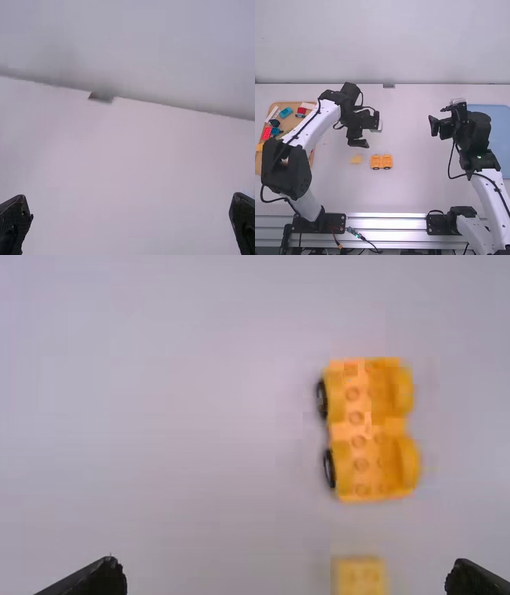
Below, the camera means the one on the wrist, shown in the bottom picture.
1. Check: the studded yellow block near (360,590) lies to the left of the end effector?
no
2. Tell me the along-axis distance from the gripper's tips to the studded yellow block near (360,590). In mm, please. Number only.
92
